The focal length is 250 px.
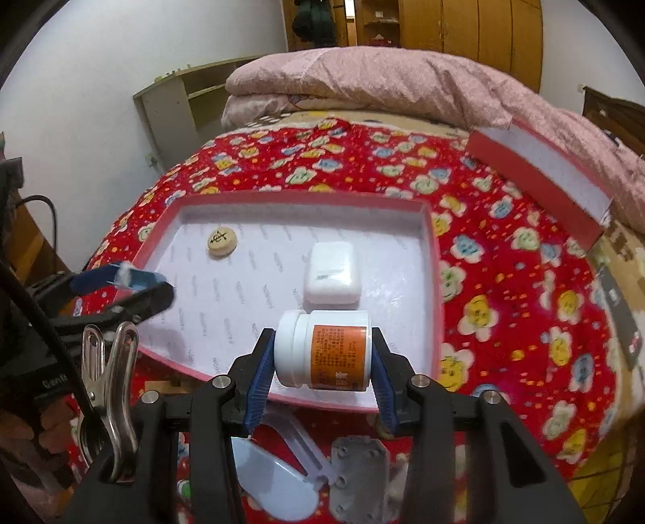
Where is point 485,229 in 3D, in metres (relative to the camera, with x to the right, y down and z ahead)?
(0.181, -0.046, 0.230)

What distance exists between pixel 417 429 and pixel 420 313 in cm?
13.3

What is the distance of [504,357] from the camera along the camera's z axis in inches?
5.69

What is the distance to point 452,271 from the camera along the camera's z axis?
196mm

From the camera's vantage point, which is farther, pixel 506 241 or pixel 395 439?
pixel 506 241

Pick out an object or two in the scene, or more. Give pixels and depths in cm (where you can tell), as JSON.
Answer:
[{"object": "pink quilt", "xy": [383, 81], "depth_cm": 52.5}, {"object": "red-edged lid", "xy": [540, 177]}, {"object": "white case", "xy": [333, 276], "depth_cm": 18.3}, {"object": "white bottle", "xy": [325, 349], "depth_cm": 10.1}]

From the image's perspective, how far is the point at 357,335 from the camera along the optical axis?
103 millimetres

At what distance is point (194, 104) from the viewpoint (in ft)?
3.348

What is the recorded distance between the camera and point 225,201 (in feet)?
0.815

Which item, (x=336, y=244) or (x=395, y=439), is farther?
(x=336, y=244)

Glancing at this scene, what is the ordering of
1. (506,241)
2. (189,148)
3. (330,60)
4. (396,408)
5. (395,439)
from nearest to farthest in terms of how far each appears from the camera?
1. (396,408)
2. (395,439)
3. (506,241)
4. (330,60)
5. (189,148)

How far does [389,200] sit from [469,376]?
163mm

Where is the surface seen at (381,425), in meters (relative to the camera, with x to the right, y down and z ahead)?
(0.041, 0.107, 0.144)

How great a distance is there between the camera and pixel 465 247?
214 millimetres

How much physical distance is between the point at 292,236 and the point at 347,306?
0.090 meters

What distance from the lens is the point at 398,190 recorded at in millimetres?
277

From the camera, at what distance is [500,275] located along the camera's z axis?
0.183 meters

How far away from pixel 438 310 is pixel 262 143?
1.427 ft
